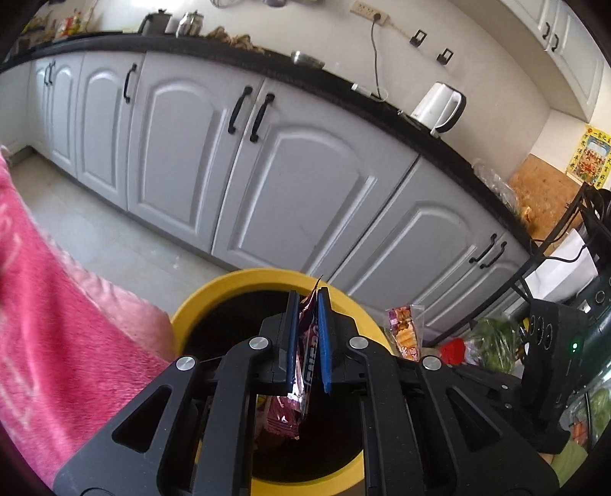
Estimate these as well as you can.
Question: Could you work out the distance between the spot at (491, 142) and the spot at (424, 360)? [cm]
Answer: 130.1cm

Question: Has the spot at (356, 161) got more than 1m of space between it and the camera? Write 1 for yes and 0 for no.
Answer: 0

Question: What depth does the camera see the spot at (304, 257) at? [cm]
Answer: 70.8cm

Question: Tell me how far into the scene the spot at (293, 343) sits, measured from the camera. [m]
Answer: 0.083m

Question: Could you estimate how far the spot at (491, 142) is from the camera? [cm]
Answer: 82.9cm

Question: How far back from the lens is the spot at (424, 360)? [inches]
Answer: 2.6in

